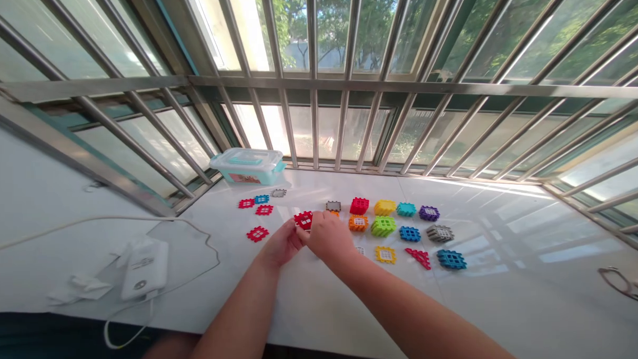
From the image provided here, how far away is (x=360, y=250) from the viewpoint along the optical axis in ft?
1.41

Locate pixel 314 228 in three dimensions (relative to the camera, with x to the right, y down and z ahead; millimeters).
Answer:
(-8, 134, 329)

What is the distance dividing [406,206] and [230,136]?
830mm

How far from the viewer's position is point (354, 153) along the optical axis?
3.78 meters

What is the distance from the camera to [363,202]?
515 millimetres

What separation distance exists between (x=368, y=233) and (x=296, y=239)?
220 millimetres

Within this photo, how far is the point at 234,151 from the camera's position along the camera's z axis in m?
0.71

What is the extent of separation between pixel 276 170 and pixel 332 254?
474mm

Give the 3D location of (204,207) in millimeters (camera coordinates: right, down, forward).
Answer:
(-424, 136, 618)

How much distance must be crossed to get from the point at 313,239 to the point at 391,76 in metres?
0.62

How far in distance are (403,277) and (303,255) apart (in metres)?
0.26

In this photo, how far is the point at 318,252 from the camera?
30.5 centimetres

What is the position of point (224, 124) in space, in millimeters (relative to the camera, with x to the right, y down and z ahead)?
(-397, -306, 726)

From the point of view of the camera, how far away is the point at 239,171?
0.64 meters

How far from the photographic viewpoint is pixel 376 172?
744mm

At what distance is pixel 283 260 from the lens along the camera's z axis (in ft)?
1.26

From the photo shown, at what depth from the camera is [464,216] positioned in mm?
976
